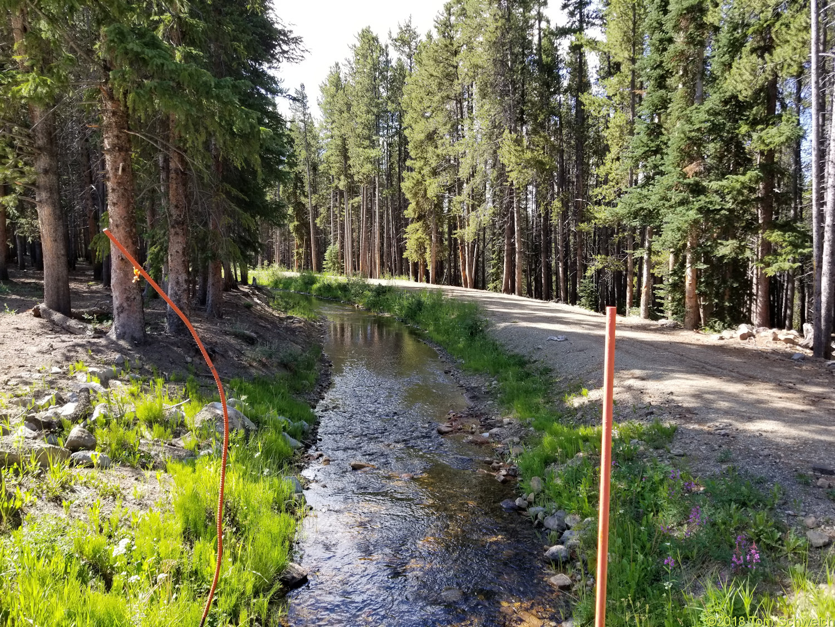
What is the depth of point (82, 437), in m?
5.46
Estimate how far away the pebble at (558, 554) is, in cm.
535.2
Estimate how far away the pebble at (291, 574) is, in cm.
488.7
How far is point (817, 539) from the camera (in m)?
4.31
